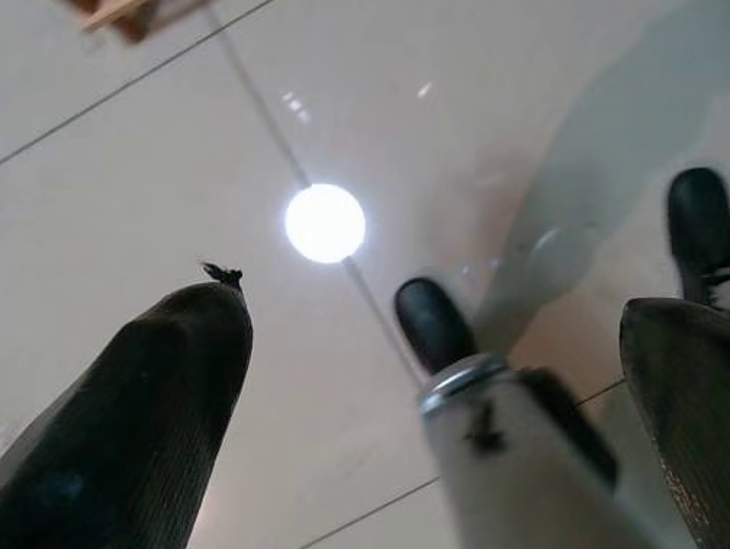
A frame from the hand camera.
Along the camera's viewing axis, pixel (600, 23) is 62.2 centimeters out.
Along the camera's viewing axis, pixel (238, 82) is 65.6 centimeters out.
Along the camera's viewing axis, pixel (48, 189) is 69.4 centimeters out.
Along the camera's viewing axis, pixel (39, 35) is 66.0 centimeters out.
